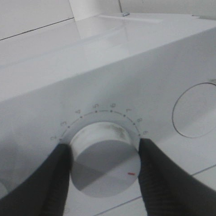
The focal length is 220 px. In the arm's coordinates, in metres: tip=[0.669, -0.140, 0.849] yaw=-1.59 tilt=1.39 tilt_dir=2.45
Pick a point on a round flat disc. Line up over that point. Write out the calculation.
Round flat disc: at (199, 110)
Going straight down, the gripper lands at: (99, 158)
Error right in the picture ≈ -0.009 m (measured parallel to the ground, though from here the point appears right of the landing spot)
Error up in the picture ≈ -0.003 m
Picture right, in the arm's axes = (cos(yaw), sin(yaw)) = (cos(-1.59), sin(-1.59)) = (-0.019, -1.000)
Picture up, in the arm's axes = (-sin(yaw), cos(yaw)) = (1.000, -0.019)
Move = error right * picture right + error up * picture up = -0.009 * (-0.019, -1.000) + (-0.003) * (1.000, -0.019) = (-0.003, 0.009) m
New position = tip + move = (0.669, -0.140) + (-0.003, 0.009) = (0.666, -0.131) m
Distance to move = sqrt((-0.003)^2 + 0.009^2) = 0.009 m
Lined up already (within 0.02 m)? 0.009 < 0.02, so yes
